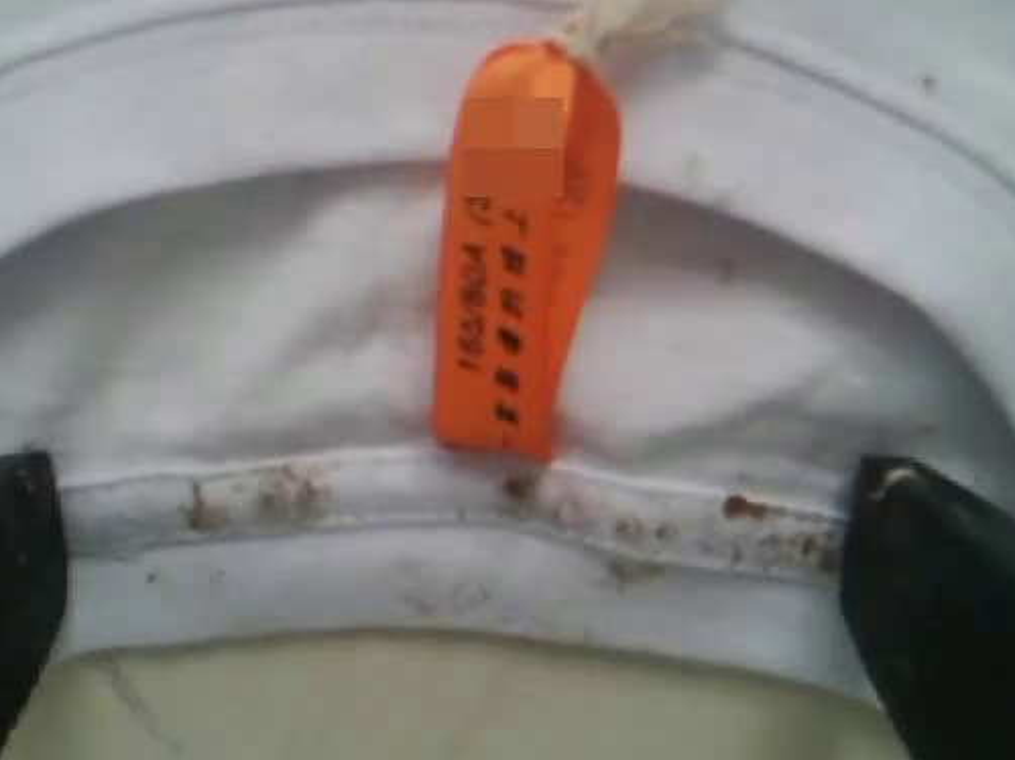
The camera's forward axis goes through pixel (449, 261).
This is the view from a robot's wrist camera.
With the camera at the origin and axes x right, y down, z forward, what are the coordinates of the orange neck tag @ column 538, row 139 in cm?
(0.9, -1.2, 10.2)
